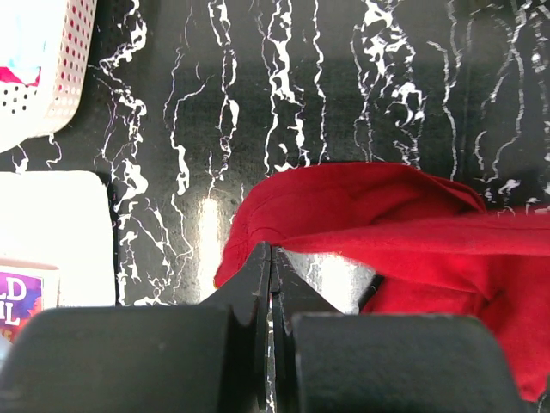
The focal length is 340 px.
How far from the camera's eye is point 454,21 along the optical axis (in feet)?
1.115

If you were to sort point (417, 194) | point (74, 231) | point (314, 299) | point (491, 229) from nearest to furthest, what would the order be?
point (314, 299)
point (491, 229)
point (417, 194)
point (74, 231)

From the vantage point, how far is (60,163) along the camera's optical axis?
0.360 m

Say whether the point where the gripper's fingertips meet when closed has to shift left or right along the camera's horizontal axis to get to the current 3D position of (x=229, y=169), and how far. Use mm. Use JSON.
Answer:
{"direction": "left", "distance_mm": 48}

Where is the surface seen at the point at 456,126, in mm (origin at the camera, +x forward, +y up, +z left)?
(351, 88, -191)

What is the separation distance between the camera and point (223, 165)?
359 millimetres

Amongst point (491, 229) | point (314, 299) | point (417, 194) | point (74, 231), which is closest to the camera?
point (314, 299)

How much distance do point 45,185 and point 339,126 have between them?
0.322 m

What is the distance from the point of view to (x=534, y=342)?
29.4 cm

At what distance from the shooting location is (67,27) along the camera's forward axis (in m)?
0.285

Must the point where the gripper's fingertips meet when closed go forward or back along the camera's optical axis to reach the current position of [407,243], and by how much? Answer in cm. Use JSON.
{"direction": "forward", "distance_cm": 14.7}

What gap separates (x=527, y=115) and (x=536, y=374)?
254mm

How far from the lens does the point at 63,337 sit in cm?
3.2

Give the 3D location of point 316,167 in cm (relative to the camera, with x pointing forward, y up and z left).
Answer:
(34.5, 4.3, -4.1)

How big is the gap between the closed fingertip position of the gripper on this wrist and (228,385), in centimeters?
10.7

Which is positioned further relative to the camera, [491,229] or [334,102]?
[334,102]

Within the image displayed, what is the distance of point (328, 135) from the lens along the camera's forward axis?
1.161 feet

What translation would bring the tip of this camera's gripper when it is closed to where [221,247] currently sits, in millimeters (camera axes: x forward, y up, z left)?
(219, -22, 58)

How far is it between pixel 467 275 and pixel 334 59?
0.251 meters

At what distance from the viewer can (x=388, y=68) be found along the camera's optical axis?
0.346 metres

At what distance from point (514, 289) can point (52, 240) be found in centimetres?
47.0

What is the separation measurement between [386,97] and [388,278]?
0.188 metres

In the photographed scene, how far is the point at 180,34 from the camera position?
345 millimetres

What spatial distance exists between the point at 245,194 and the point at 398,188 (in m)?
0.158

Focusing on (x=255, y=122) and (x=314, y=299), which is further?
(x=255, y=122)

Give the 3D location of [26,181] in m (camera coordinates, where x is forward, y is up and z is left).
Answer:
(0.358, 0.031, 0.271)

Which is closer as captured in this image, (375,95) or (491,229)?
(491,229)
